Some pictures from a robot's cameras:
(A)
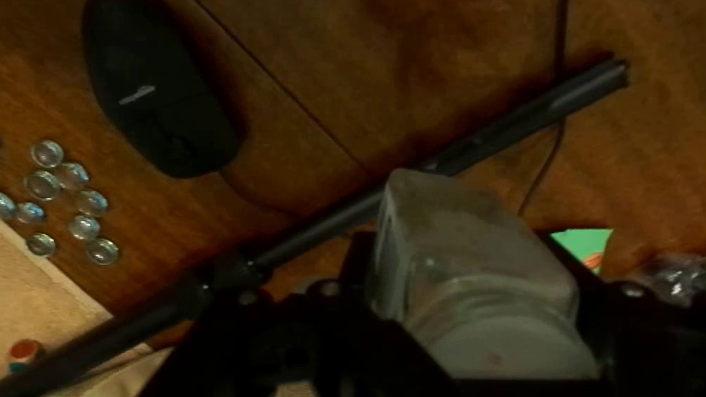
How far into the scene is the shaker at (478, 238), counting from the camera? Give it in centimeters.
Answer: It's 14.0 cm away.
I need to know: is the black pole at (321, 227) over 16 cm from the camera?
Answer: Yep.
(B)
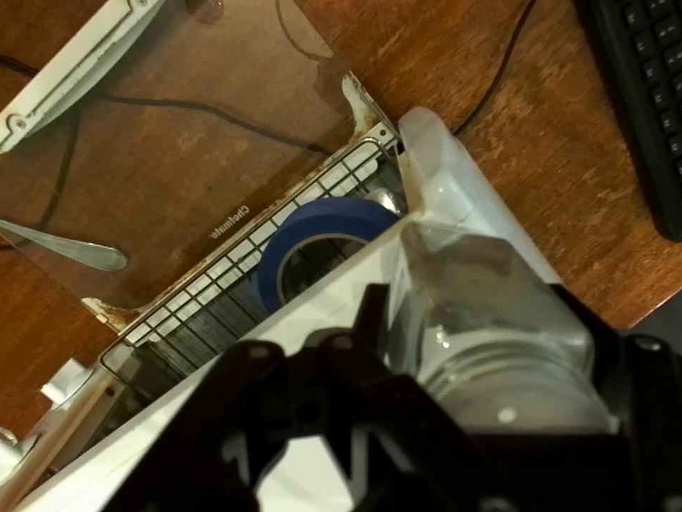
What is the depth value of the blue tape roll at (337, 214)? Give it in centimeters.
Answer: I'd estimate 31.6 cm.
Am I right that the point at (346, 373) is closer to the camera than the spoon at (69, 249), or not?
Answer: Yep.
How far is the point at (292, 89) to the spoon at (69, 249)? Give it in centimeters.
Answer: Straight line: 22.6 cm.
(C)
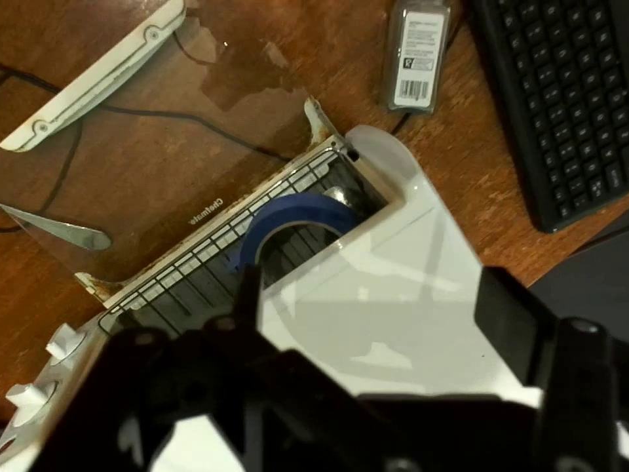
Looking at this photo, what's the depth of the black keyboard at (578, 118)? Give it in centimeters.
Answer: About 47.2 cm.
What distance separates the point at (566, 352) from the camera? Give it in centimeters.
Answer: The depth is 10.9 cm.
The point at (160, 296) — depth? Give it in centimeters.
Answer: About 43.8 cm from the camera.
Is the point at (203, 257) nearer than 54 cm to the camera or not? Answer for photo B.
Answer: Yep.
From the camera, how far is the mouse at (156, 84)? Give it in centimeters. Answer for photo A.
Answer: Looks like 26.1 cm.
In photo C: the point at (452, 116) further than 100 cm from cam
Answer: Nope.
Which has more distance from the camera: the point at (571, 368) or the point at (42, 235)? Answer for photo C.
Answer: the point at (42, 235)
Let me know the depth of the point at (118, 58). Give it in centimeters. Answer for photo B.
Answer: It's roughly 35.8 cm from the lens.
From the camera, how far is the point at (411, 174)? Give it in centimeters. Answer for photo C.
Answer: Around 27.8 cm.
